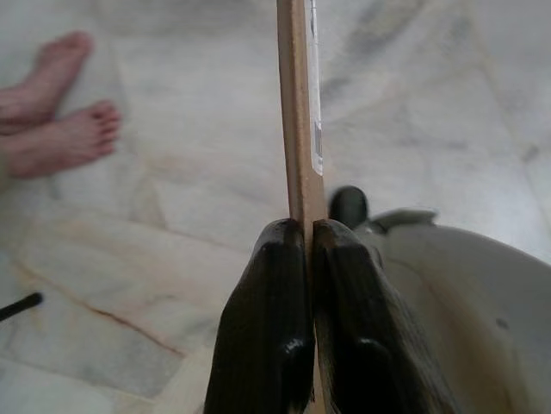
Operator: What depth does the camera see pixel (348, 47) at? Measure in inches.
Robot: About 24.9 in.
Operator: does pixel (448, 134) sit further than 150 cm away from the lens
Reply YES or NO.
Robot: NO.
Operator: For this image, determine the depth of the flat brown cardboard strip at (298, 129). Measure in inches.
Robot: About 3.5 in.
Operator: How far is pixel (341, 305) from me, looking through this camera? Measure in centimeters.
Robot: About 6.3 cm.
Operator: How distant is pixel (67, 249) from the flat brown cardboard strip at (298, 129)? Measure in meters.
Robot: About 0.820 m.
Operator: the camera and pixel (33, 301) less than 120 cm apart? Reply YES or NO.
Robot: YES.
